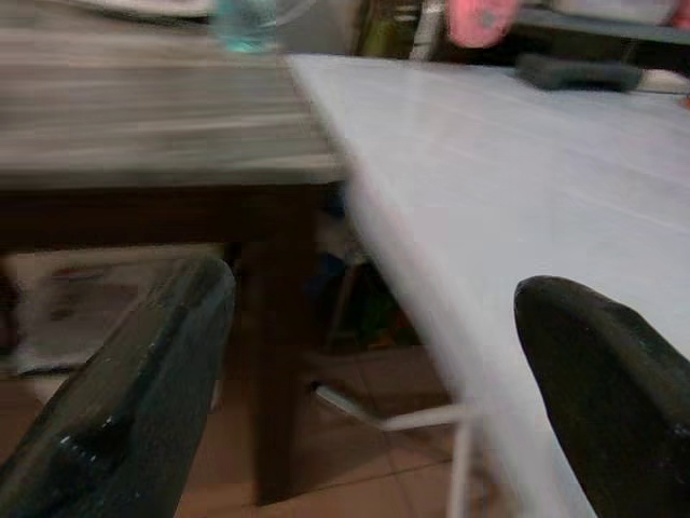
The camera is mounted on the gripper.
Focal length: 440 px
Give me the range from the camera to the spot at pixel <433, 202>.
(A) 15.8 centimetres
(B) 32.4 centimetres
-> B
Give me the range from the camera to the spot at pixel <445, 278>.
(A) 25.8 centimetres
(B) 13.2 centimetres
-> A
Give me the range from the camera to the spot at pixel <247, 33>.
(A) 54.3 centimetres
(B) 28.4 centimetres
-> A
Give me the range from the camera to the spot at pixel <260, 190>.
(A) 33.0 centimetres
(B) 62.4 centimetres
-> A
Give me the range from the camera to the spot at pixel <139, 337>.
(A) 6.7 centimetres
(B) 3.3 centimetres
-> A
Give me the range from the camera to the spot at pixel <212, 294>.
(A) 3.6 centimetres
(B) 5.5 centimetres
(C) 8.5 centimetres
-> C
